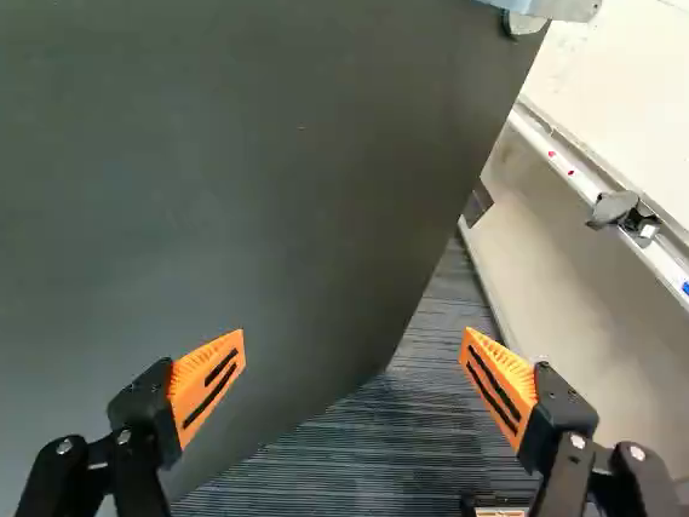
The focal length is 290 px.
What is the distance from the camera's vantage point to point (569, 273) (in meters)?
0.950

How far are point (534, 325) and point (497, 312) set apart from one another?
14.5cm

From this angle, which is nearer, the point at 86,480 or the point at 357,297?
the point at 86,480

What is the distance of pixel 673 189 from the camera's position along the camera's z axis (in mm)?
569

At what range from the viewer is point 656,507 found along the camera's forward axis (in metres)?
0.075

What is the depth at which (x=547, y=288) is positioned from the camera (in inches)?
40.30

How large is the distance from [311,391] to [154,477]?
2.339 ft

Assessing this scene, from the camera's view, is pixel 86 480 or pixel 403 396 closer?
pixel 86 480

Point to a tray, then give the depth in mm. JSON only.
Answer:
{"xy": [670, 268], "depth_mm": 533}

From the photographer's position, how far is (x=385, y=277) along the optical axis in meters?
0.562

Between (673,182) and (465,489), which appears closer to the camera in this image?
(673,182)

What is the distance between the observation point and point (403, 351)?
1.086 metres

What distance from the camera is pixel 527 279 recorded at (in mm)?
1129

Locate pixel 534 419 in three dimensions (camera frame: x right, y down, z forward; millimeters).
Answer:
(74, 63, 108)

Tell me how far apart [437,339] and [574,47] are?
1054 mm

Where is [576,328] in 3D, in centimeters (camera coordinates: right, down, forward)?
(73.2, 22.1, 88.2)

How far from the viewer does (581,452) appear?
0.310 ft

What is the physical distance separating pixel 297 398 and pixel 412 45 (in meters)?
0.737
